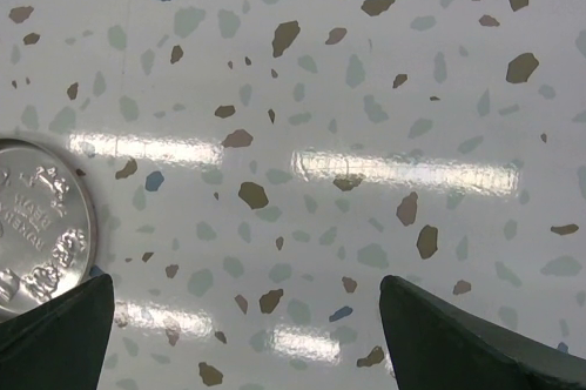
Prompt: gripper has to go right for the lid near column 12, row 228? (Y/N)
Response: N

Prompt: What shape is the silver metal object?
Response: It is round, though only part of it is in view.

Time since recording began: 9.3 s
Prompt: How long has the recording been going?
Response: It has been going for 9.3 seconds.

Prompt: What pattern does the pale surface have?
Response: It has a terrazzo-like pattern of scattered brown, pale green and blue flecks.

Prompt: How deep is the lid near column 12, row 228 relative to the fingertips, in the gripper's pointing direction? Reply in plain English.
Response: Looking down the gripper's axis, the fingertips are behind the lid near column 12, row 228 by 5.6 inches.

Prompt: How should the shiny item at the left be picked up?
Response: Grip it gently by its rim, since its smooth metal could slip or get scratched.

